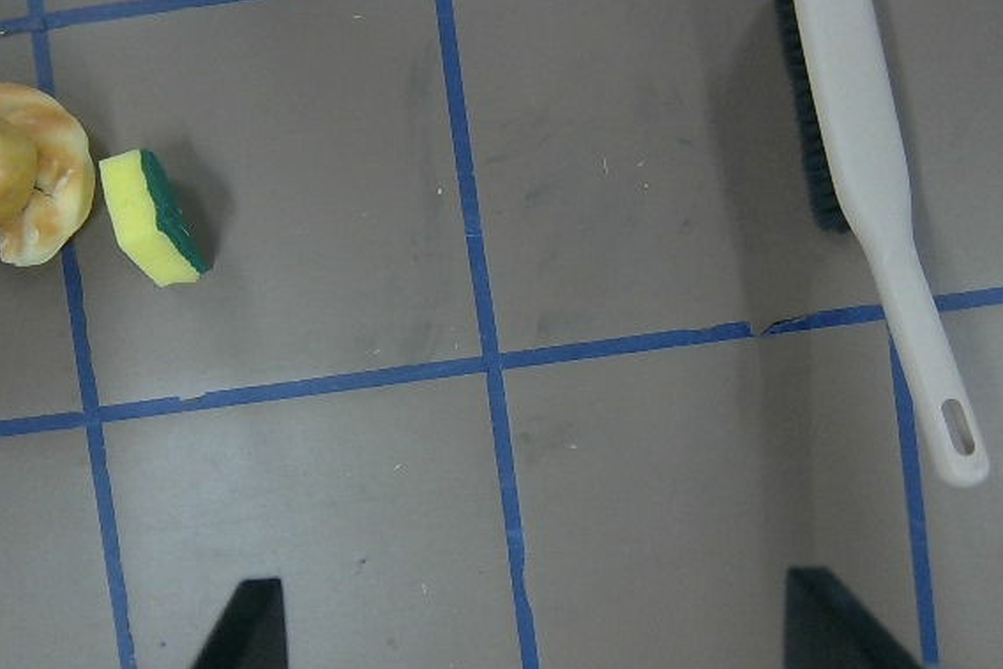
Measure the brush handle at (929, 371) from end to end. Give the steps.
Physical size ≈ 12.2 cm
Endpoints: (889, 250), (967, 484)
Size in pixels = √((967 − 889)² + (484 − 250)²) = 247 px
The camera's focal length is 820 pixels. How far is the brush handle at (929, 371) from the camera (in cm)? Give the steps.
Depth = focal length × physical size / size in pixels = 820 × 12.2 / 247 = 40.5 cm
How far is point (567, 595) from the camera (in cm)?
49.3
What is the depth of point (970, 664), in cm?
48.7
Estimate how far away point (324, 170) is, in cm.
48.8
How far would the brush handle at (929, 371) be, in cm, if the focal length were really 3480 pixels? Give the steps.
Depth = focal length × physical size / size in pixels = 3480 × 12.2 / 247 = 171.9 cm
